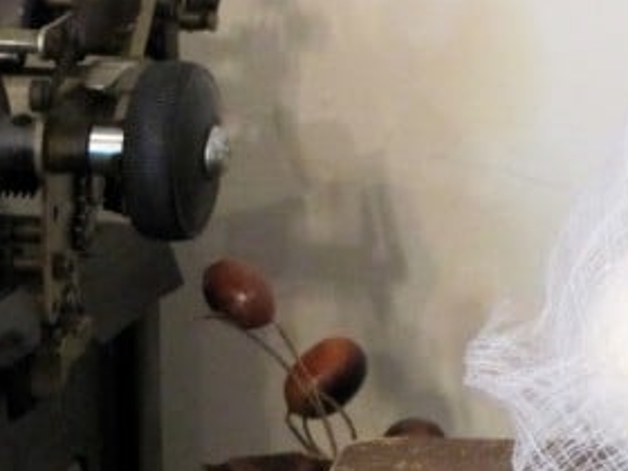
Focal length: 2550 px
depth at the surface at 108,137: 708 millimeters
less depth (the surface at 5,440 vs the surface at 268,187): The surface at 5,440
distance camera to the typewriter roller knob: 707 millimeters
the typewriter roller knob seen at 171,151 / the surface at 5,440 distance: 100 millimeters
the surface at 384,102 z-depth: 870 millimeters
